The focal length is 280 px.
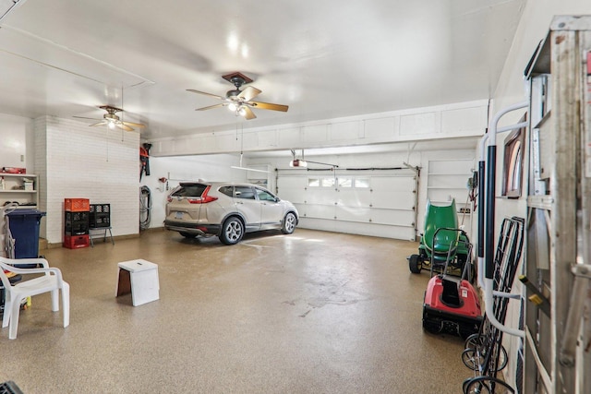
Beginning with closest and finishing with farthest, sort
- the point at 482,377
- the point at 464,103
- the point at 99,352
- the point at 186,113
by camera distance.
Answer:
the point at 482,377, the point at 99,352, the point at 464,103, the point at 186,113

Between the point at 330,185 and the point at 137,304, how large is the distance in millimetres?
7184

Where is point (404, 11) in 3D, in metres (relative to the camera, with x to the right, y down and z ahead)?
(0.85, -1.46, 2.18)

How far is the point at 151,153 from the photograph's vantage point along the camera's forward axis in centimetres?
809

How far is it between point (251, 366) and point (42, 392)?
133cm

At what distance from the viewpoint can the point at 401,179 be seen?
812 cm

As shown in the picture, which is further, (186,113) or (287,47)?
(186,113)

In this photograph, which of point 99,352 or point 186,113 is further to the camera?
point 186,113

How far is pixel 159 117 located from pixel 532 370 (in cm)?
630

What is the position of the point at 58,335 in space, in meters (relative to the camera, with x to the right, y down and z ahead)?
(-2.09, 1.22, 2.45)

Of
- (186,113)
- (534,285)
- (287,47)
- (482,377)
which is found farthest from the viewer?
(186,113)

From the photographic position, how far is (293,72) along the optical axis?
3385 mm

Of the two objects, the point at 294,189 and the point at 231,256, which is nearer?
the point at 231,256

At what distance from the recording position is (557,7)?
1.41 m

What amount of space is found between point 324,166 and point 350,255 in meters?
4.25

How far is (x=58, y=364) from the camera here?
2.06 metres

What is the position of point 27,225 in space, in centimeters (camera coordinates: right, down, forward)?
(-432, 46, 447)

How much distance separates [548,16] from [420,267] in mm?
3969

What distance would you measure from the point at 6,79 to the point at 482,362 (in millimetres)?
6342

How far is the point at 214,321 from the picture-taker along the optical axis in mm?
2789

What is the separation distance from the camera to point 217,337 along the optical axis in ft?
8.20

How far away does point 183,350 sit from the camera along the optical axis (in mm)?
2283

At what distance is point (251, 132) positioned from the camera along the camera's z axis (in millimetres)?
6371
